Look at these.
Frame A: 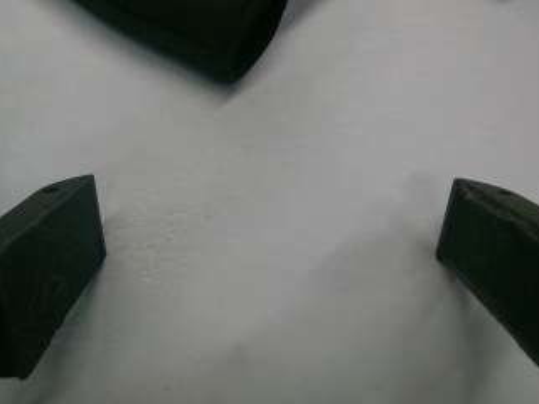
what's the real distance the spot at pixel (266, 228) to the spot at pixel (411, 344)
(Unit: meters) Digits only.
0.05
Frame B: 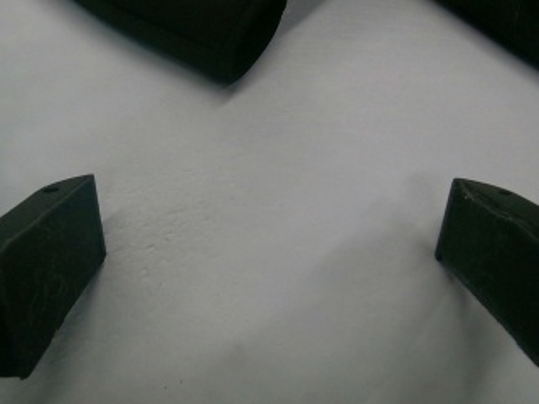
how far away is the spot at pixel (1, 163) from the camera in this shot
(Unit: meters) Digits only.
0.10
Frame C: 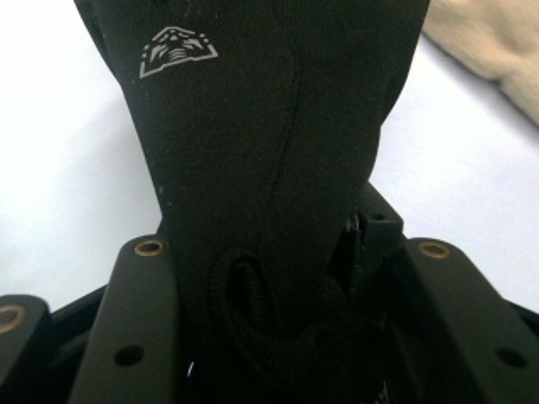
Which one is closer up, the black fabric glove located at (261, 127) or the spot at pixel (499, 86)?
black fabric glove located at (261, 127)
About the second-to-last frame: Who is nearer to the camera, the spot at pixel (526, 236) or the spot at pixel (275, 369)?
spot at pixel (526, 236)
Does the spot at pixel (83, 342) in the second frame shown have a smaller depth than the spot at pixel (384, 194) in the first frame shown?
Yes
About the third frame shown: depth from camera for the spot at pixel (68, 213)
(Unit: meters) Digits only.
0.17
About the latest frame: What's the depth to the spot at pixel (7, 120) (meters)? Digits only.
0.18
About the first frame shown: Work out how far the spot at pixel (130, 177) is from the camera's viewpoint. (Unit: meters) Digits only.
0.10
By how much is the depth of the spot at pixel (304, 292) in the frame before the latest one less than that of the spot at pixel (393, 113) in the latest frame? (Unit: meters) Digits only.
0.11
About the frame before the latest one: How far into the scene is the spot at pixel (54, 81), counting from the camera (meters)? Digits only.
0.12
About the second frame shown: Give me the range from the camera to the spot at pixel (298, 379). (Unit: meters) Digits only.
0.09
